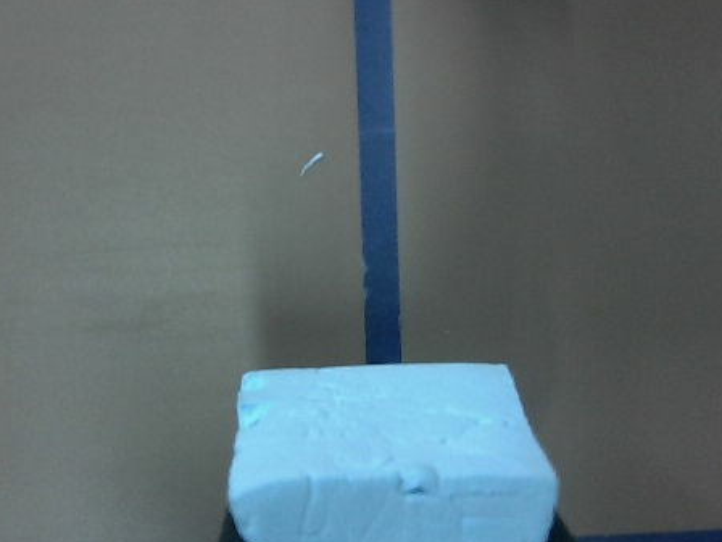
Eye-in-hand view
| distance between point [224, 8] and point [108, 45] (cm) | 3 |
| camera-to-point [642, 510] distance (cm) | 22 |
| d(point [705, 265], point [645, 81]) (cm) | 5 |
